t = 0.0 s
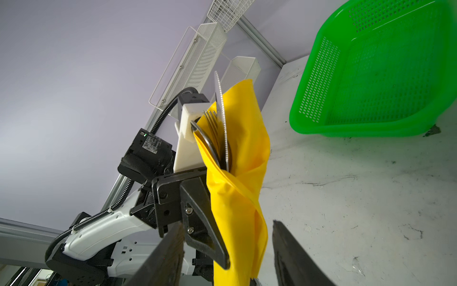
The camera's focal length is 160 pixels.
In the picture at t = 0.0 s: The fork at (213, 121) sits 0.13m from the camera.
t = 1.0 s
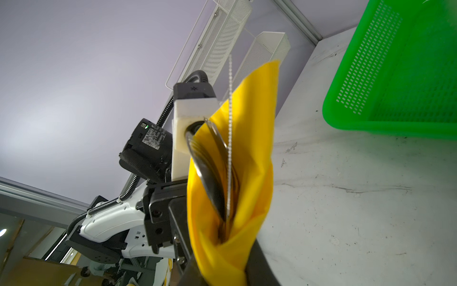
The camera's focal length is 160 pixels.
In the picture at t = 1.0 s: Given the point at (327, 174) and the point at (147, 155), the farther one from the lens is the point at (327, 174).
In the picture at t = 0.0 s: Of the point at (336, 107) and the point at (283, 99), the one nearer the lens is the point at (336, 107).
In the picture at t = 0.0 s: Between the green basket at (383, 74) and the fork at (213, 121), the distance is 0.47m.
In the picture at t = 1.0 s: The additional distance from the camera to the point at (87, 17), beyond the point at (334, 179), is 0.13m.
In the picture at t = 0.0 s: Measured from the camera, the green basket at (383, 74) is 0.37m away.
